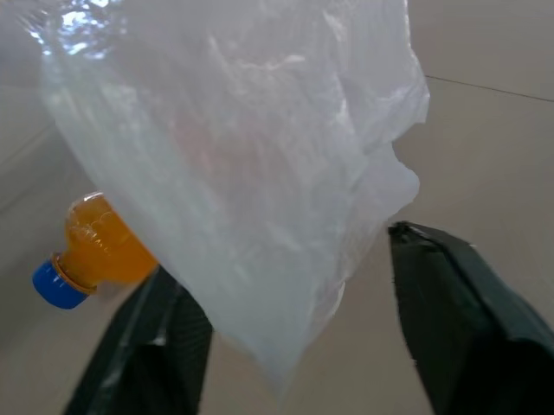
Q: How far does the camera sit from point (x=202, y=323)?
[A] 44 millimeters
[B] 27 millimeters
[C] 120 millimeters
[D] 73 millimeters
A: [D] 73 millimeters
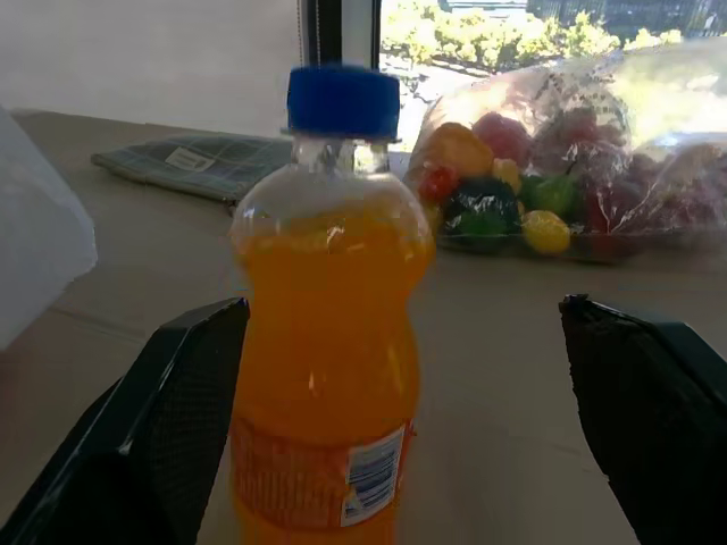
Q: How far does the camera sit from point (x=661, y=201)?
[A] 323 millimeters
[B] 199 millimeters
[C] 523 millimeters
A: [A] 323 millimeters
